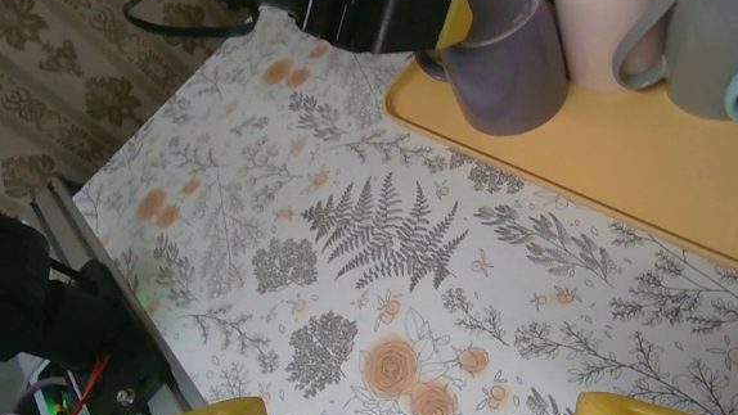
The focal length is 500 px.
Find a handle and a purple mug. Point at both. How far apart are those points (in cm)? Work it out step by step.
Handle: pixel (647, 79), depth ≈ 34.8 cm
Purple mug: pixel (507, 79), depth ≈ 34.6 cm
Difference across the image ≈ 9.9 cm
Depth difference = 34.8 - 34.6 = 0.2 cm
Distance = √(difference across the image² + depth difference²) = √(9.9² + 0.2²) = 9.9 cm
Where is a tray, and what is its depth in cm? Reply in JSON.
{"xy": [729, 192], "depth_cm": 30.4}
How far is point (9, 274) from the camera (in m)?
0.354
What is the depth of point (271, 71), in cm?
57.9
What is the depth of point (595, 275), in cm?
31.4
